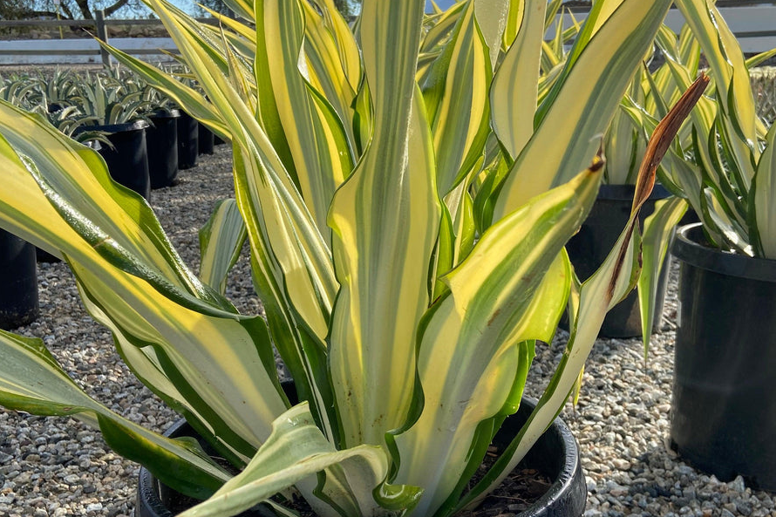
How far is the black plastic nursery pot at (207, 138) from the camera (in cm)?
627.3
